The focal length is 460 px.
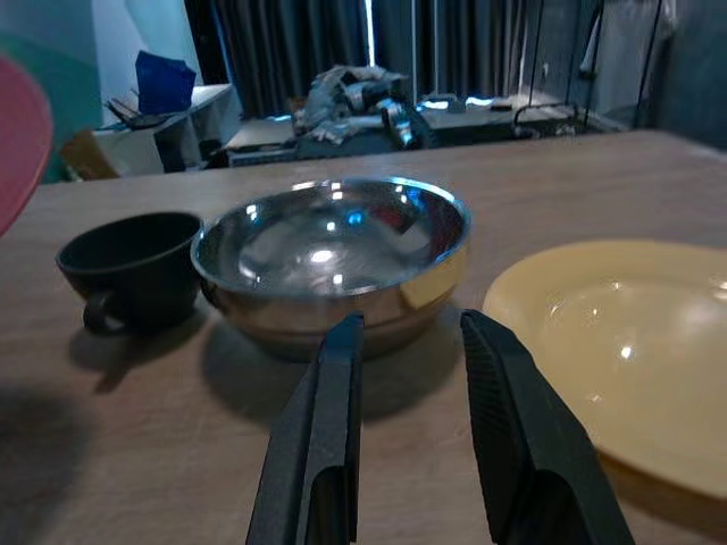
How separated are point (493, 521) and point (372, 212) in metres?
0.267

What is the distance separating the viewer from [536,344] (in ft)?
0.834

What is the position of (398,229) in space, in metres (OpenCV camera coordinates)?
(0.025, -0.027, 0.321)

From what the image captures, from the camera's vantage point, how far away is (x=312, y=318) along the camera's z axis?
0.744 feet

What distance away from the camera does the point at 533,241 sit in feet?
1.260

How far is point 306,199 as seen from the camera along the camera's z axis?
0.334 meters

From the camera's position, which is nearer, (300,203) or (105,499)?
(105,499)

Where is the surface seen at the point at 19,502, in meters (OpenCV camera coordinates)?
(-0.159, 0.109, 0.216)

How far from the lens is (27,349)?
1.040 ft

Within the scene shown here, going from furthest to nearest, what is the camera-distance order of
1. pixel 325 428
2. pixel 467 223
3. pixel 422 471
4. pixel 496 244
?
pixel 496 244 > pixel 467 223 > pixel 422 471 > pixel 325 428

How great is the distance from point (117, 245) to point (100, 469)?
0.170 m

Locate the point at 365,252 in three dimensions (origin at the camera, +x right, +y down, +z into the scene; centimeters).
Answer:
(0.3, -1.1, 32.3)

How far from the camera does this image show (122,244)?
1.122 feet

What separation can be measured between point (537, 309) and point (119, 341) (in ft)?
0.909

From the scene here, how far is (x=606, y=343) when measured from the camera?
25.8 cm

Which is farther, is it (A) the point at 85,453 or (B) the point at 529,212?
(B) the point at 529,212

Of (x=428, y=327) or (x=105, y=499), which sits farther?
(x=428, y=327)

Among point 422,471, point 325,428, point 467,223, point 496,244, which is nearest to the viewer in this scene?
point 325,428

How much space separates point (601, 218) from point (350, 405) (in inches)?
16.28

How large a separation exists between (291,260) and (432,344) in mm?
113

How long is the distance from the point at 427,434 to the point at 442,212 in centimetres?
14.3

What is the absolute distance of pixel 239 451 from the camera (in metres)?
0.230

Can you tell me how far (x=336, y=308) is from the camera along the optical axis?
223mm
